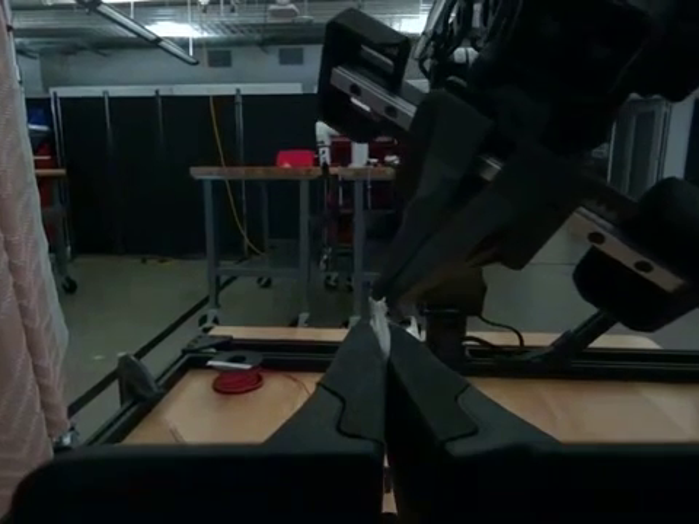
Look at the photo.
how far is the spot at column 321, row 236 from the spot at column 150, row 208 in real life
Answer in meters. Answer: 2.25 meters
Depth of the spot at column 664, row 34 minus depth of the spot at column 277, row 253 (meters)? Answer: -3.46 meters
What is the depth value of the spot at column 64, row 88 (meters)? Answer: 4.86 meters
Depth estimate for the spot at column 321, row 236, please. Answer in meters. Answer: 3.50 meters
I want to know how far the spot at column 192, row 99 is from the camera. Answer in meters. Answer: 4.62 meters
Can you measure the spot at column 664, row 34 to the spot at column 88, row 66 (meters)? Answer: 6.01 meters
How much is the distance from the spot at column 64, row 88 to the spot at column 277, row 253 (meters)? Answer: 3.26 meters
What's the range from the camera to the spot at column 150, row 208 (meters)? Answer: 4.77 meters
